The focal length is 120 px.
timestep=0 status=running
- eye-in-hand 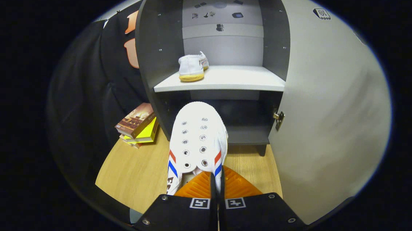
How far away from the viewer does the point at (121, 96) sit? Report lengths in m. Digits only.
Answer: 0.755
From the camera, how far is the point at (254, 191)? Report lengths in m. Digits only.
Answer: 0.074
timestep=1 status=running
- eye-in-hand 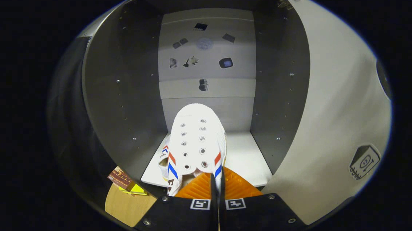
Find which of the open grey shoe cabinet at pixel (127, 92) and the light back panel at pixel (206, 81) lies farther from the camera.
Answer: light back panel
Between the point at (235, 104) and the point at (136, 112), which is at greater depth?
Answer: point at (235, 104)
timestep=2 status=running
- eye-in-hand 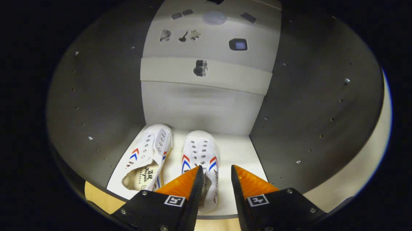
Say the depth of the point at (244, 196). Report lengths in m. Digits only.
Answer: 0.070
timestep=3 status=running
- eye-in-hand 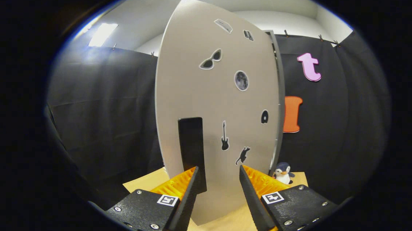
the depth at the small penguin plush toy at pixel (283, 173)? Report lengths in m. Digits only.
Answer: 0.554
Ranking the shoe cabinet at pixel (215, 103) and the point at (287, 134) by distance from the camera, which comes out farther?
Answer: point at (287, 134)
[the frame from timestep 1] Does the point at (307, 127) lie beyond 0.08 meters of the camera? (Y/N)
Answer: Y
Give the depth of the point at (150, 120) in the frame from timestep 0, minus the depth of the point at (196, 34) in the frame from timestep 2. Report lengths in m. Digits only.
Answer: 0.283
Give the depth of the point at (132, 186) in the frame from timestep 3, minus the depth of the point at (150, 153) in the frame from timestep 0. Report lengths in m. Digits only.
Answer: 0.121
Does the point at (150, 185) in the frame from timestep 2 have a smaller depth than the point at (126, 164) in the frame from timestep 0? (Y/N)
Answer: Y
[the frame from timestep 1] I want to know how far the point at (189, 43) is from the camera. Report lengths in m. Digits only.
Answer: 0.338
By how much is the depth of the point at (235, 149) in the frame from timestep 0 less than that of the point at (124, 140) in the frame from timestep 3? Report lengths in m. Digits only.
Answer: 0.436
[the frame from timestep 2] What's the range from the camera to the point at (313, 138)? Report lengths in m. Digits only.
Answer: 0.116
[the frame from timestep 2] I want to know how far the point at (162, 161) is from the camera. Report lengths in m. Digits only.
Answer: 0.182
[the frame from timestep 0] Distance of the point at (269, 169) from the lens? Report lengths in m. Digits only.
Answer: 0.312
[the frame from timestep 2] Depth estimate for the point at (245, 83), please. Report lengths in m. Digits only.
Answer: 0.282
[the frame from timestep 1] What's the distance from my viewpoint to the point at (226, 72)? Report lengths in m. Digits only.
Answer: 0.377
